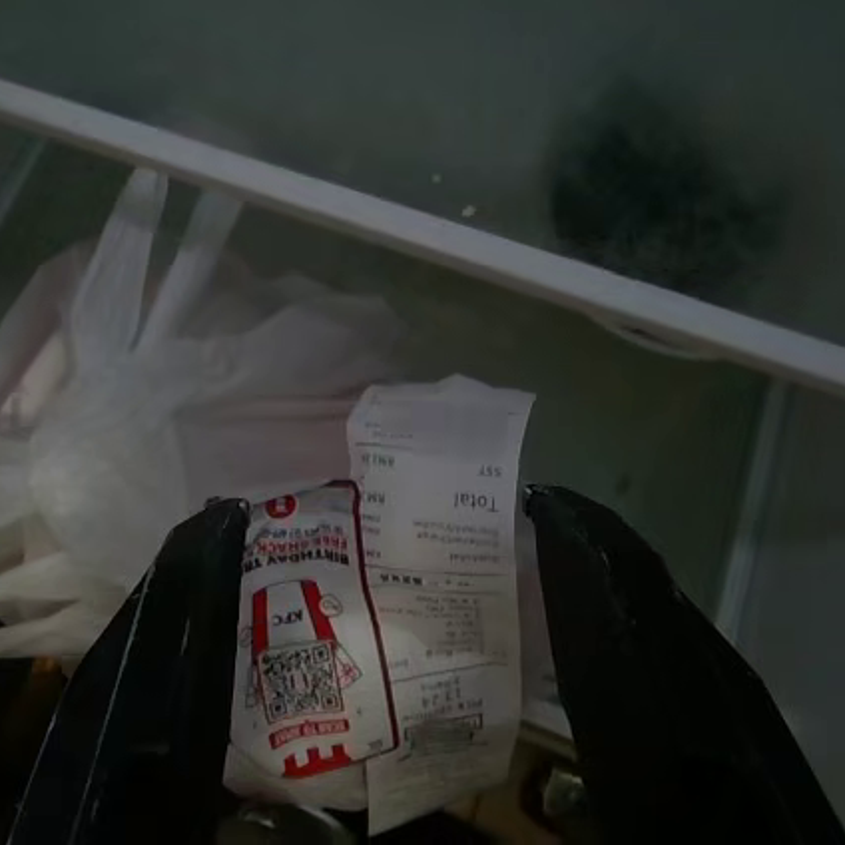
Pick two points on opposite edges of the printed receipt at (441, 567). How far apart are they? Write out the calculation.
Real span ≈ 14.9 cm
Edges: (441, 383), (441, 806)
Apparent span = 806 - 383 = 423 px
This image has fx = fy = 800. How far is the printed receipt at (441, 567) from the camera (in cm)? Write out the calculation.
Depth = focal length · real span / apparent span = 800 · 14.9 / 423 = 28.2 cm
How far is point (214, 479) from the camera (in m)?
0.260
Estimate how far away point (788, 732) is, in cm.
7.1
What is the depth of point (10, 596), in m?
0.247
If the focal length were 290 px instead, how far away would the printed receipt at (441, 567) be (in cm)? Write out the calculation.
Depth = focal length · real span / apparent span = 290 · 14.9 / 423 = 10.2 cm
